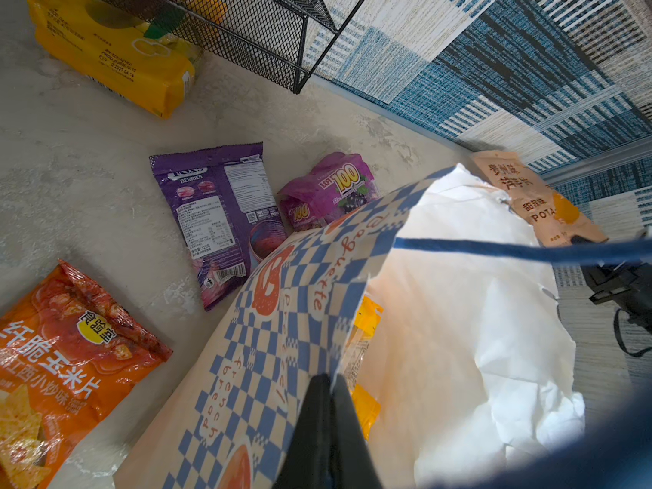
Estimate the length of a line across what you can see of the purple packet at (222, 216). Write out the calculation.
Physical span ≈ 11.6 cm
Edges: (181, 232), (273, 197)
Apparent span = √((273 − 181)² + (232 − 197)²) = 98 px
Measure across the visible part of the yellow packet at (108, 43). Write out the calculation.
Physical span ≈ 7.7 cm
Edges: (90, 78), (125, 12)
Apparent span = √((125 − 90)² + (78 − 12)²) = 75 px
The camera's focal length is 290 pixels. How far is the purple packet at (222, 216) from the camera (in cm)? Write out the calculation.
Distance = focal length × physical span / apparent span = 290 × 11.6 / 98 = 34.3 cm
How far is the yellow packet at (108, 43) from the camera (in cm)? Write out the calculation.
Distance = focal length × physical span / apparent span = 290 × 7.7 / 75 = 29.8 cm
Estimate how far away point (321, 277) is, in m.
0.120
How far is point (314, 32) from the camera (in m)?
0.459
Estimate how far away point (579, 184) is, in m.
0.776
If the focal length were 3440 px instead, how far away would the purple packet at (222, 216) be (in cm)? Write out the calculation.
Distance = focal length × physical span / apparent span = 3440 × 11.6 / 98 = 407.2 cm
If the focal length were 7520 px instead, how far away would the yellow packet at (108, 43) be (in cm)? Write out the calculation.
Distance = focal length × physical span / apparent span = 7520 × 7.7 / 75 = 772.1 cm
